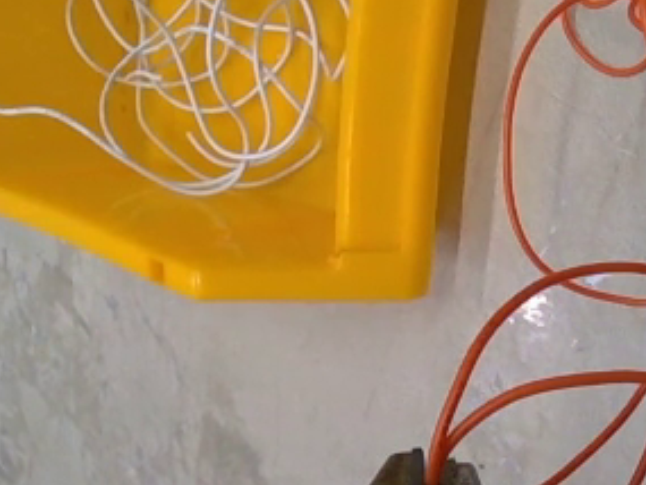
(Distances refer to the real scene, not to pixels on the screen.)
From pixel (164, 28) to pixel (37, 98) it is five centimetres.
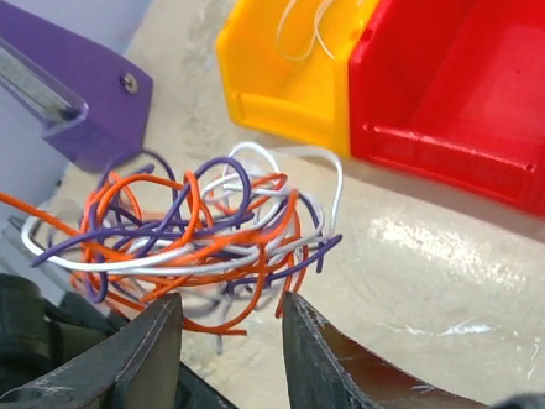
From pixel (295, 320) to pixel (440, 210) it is twenty-two centimetres.
